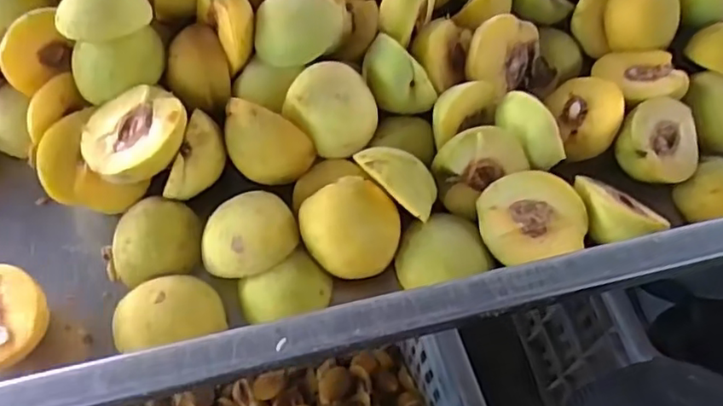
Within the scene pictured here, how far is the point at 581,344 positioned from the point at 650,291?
0.402 ft

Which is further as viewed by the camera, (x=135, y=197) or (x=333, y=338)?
(x=135, y=197)

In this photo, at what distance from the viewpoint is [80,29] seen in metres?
0.37

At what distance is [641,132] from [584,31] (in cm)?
10.9

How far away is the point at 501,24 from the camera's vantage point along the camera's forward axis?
16.27 inches

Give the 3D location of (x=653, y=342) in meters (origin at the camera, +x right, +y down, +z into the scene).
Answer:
(0.232, 0.111, 0.493)

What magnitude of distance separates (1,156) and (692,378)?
43.8 cm

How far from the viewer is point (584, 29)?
1.506 feet

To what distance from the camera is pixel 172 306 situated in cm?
34.8

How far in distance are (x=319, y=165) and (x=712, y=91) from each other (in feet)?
0.90

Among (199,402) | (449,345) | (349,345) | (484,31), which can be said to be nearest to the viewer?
(349,345)

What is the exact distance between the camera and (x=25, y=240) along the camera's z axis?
395 mm

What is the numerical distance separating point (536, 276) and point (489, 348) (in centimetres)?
46.6

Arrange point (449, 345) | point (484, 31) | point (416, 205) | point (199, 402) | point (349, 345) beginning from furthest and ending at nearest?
point (199, 402)
point (449, 345)
point (484, 31)
point (416, 205)
point (349, 345)

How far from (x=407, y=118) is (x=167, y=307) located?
19.5cm

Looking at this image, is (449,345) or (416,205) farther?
(449,345)

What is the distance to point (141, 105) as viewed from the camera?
374mm

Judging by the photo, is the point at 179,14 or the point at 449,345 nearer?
the point at 179,14

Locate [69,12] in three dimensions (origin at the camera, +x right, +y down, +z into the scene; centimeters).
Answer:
(-17.5, -11.4, 37.1)

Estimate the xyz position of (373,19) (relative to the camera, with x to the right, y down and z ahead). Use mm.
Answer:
(9, -132, 445)

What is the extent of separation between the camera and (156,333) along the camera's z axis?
0.34 metres

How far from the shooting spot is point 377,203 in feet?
1.19

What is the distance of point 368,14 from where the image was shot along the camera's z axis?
44.7 cm
